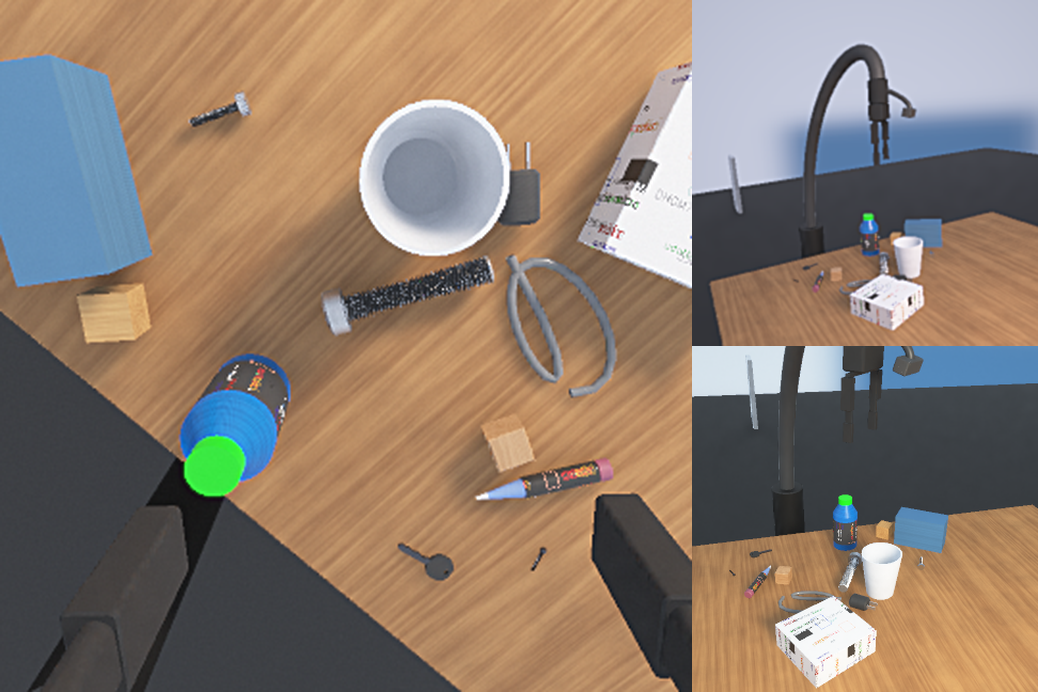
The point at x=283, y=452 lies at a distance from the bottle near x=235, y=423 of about 5 in.
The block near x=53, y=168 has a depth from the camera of 13 in.
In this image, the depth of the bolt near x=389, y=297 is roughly 16 in.
